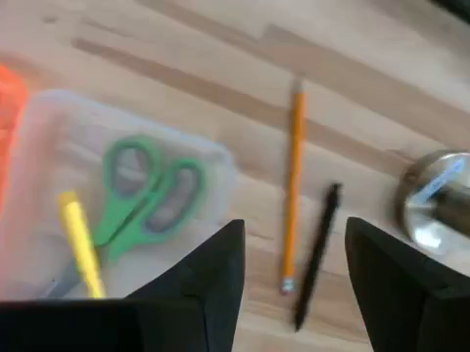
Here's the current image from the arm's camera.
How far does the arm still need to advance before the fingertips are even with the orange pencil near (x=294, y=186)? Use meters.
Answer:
~0.148 meters
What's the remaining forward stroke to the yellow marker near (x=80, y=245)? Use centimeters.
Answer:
~9.9 centimeters
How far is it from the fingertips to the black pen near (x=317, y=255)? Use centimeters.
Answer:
~18.4 centimeters
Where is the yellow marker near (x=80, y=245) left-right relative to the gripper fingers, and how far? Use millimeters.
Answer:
144 millimeters to the left
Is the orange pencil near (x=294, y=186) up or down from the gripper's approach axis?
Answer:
down
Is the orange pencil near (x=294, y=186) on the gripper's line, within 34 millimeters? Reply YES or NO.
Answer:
NO
